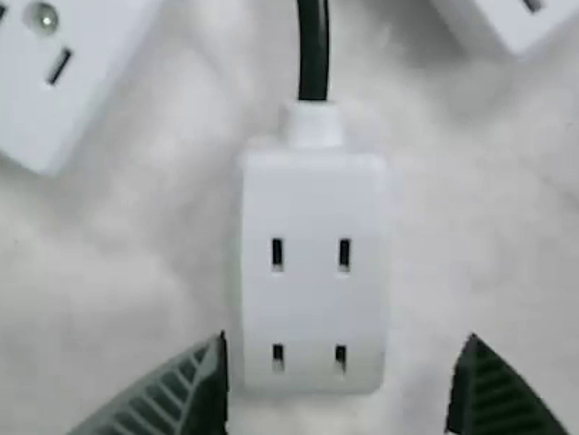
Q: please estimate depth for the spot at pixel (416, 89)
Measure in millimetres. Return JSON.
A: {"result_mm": 111}
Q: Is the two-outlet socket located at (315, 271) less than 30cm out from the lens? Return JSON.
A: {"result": true}
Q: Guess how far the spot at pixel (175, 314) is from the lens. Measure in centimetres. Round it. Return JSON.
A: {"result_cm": 13}
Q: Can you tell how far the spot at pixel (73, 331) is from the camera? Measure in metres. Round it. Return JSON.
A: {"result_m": 0.13}
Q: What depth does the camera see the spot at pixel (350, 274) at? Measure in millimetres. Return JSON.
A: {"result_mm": 109}
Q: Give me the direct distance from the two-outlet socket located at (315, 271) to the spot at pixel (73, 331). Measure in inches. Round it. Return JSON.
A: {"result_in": 2}
